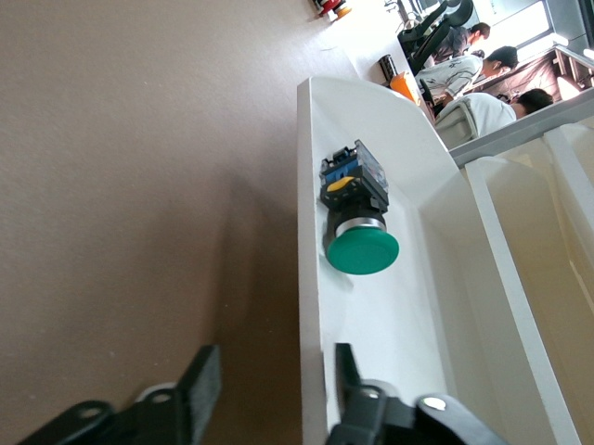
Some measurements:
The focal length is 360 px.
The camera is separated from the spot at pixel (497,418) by 29 centimeters.
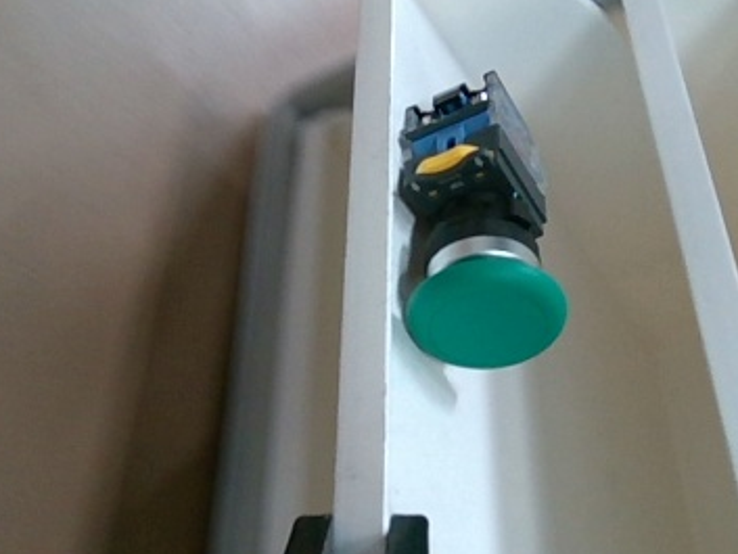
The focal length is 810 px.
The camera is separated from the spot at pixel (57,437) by 20 centimeters.
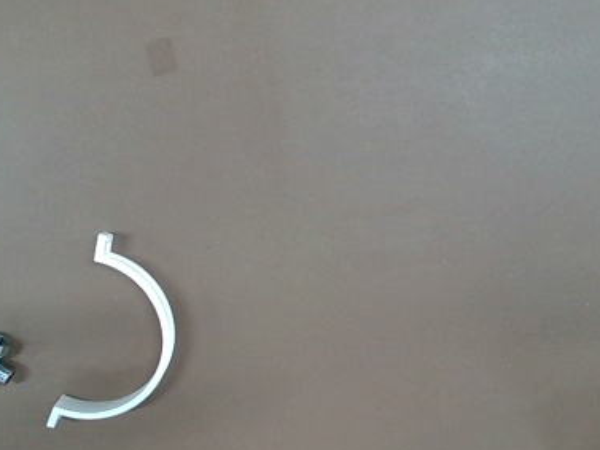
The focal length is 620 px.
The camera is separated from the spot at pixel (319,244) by 57 centimeters.
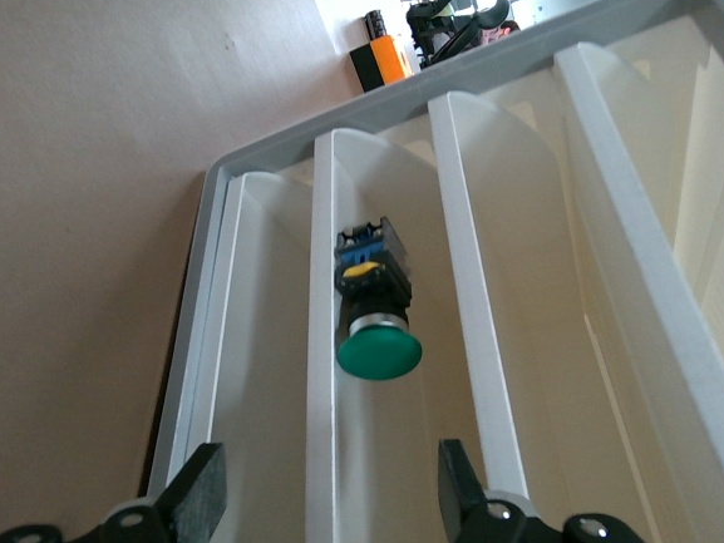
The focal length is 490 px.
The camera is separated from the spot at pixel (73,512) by 18 centimeters.
